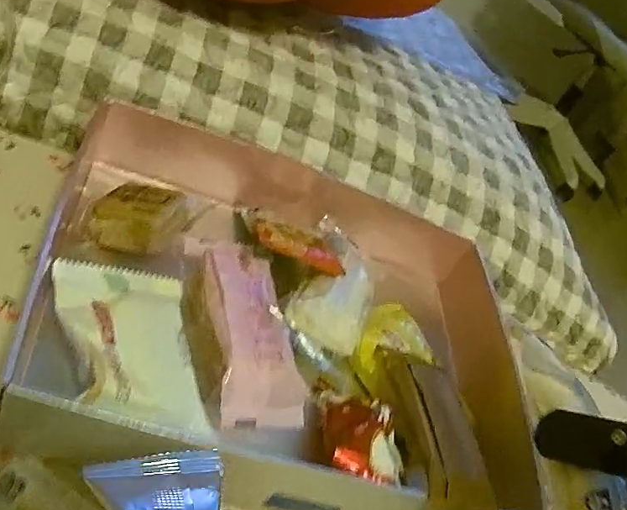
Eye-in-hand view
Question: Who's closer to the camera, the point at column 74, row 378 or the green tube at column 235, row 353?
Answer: no green tube visible

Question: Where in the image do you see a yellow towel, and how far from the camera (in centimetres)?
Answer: no yellow towel in view

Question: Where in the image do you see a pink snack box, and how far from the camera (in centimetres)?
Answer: column 464, row 251, 41.9 centimetres

